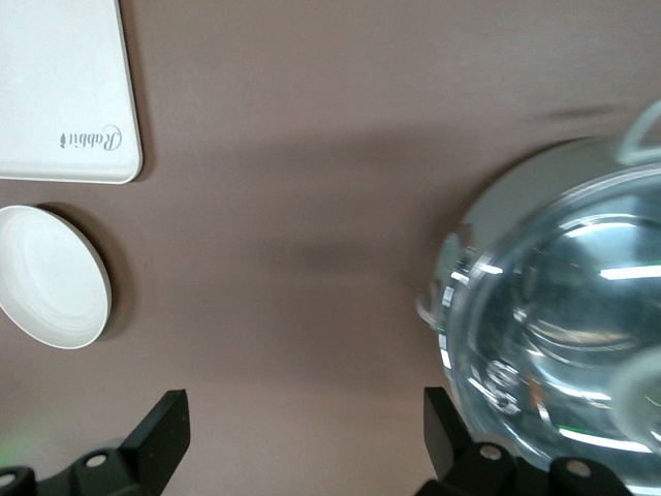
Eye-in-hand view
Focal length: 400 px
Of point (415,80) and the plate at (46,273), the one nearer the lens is point (415,80).
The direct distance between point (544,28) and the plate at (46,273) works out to 633 mm.
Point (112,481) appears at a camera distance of 95 mm.
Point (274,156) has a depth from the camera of 398 mm.
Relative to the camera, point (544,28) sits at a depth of 302 mm.
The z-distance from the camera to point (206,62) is 385 mm.
